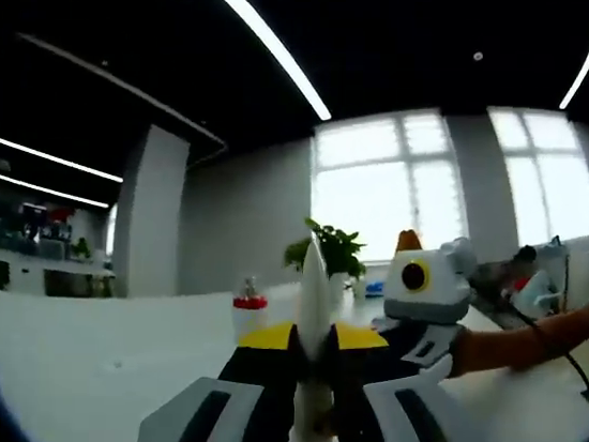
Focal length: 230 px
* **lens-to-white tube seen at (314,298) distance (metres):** 0.10
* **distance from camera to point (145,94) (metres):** 1.82
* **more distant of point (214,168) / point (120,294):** point (214,168)
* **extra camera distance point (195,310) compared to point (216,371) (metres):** 0.41
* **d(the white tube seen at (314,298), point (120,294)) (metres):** 2.83
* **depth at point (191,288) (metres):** 3.32
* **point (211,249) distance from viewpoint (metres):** 3.23
